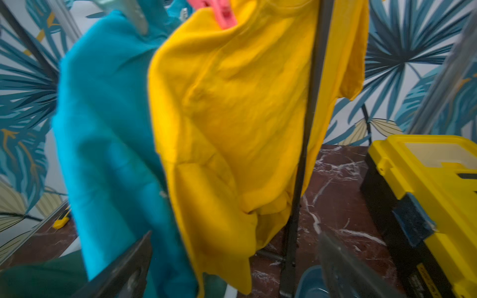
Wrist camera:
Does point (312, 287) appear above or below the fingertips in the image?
Below.
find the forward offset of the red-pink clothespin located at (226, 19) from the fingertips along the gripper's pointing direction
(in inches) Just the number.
2.6
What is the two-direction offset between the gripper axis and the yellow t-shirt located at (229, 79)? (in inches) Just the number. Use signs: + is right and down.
-0.2, -2.9
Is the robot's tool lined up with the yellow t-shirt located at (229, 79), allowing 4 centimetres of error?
No.
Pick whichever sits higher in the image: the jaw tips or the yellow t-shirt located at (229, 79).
The yellow t-shirt located at (229, 79).
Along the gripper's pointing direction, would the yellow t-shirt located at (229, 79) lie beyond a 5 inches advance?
No.
